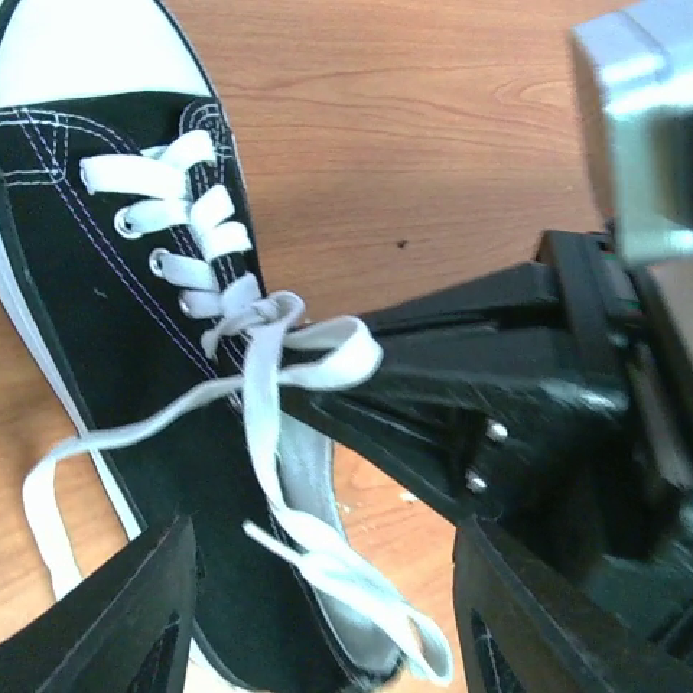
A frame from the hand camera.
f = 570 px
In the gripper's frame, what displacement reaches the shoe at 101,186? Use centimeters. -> left by 6.5 cm, up by 4.6 cm and forward by 9.4 cm
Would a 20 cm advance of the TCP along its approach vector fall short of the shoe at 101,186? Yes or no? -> no
